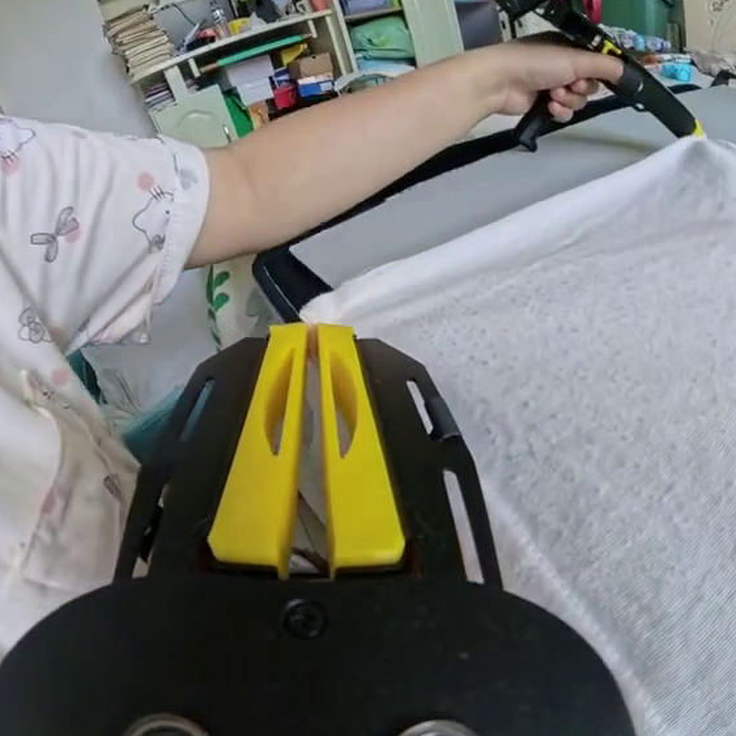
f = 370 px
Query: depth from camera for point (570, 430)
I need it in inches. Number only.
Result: 5.0
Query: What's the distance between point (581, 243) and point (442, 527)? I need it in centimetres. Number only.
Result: 19.6
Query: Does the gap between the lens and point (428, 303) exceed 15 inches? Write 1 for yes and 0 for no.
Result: 0
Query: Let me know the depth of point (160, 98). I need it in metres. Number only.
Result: 1.709
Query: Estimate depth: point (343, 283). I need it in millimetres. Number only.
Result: 220
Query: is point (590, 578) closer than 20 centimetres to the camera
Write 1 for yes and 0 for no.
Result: 1
